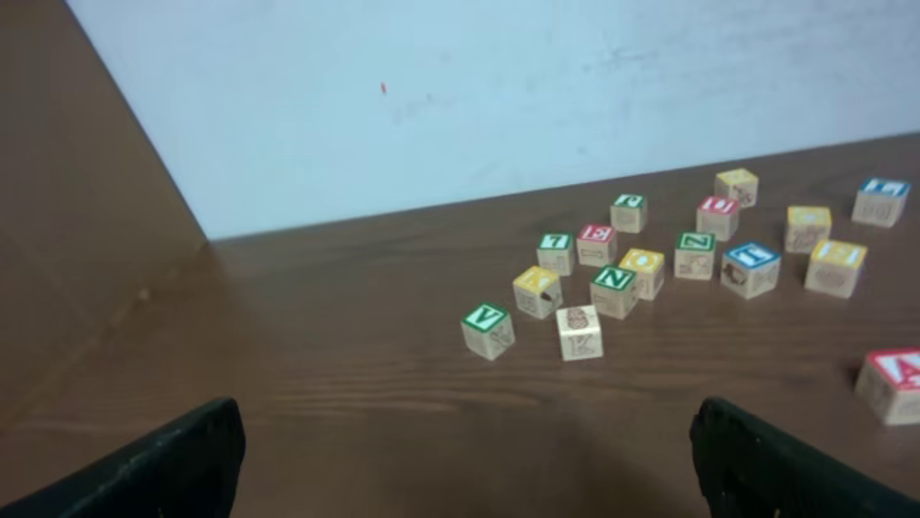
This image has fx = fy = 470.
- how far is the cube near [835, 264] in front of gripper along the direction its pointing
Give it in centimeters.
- 23.9 cm along the approach axis.
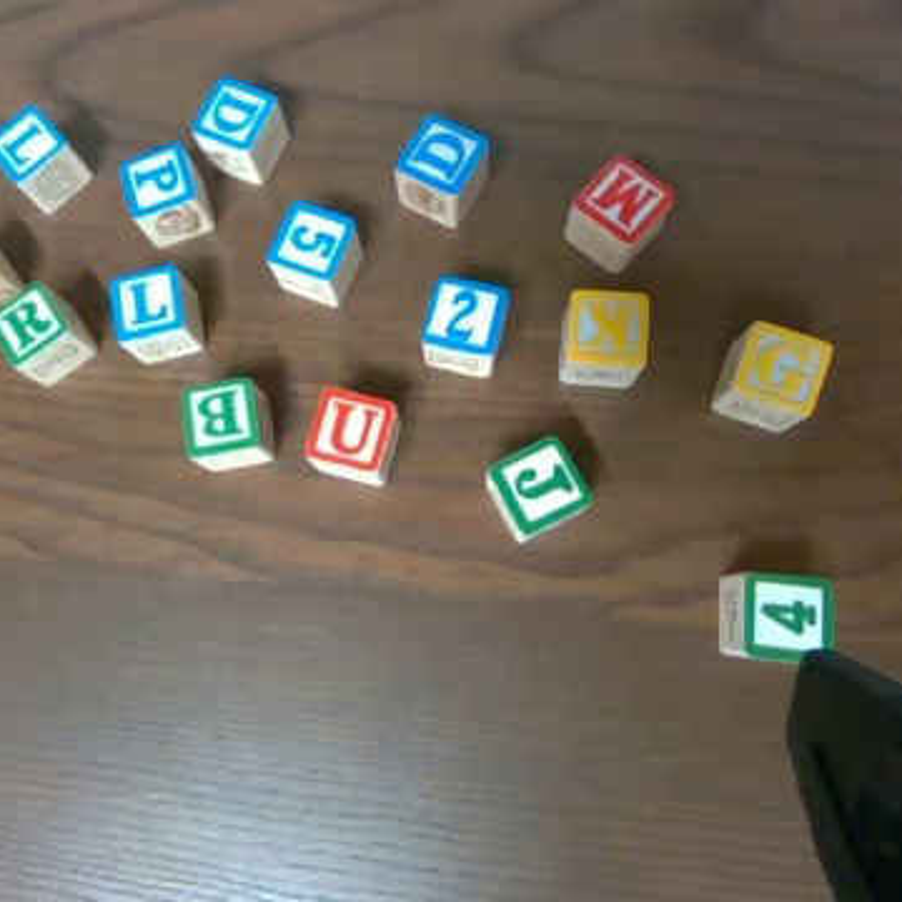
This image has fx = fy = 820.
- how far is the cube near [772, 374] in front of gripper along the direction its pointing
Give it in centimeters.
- 22.0 cm along the approach axis.
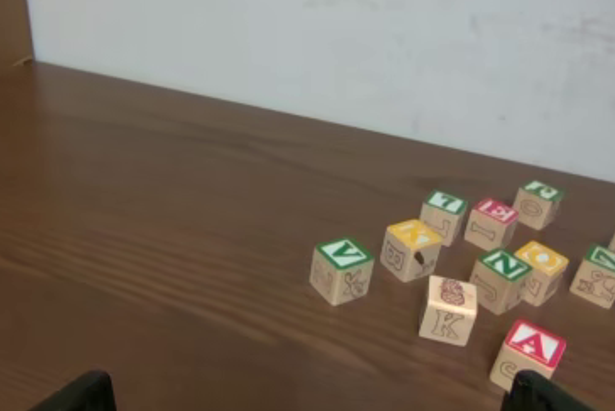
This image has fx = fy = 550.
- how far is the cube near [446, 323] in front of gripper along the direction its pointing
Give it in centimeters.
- 20.1 cm along the approach axis.
